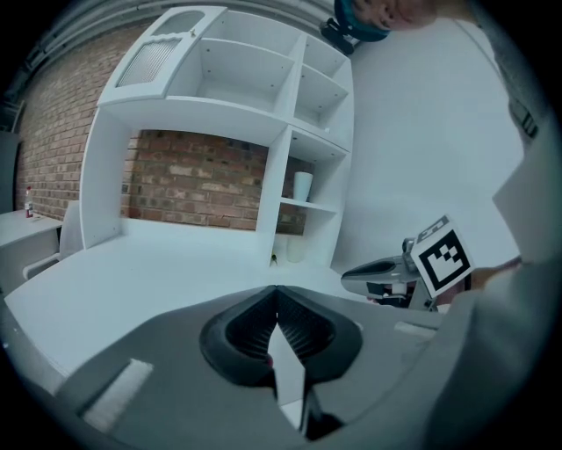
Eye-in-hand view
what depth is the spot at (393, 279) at 144 millimeters
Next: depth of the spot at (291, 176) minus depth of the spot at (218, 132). 266 millimeters
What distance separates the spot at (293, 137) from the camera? 456 millimeters
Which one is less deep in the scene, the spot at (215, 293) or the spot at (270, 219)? the spot at (215, 293)
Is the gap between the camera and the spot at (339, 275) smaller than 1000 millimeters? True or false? true
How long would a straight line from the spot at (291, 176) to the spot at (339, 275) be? 578 millimeters
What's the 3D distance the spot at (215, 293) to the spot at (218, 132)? 611 millimeters
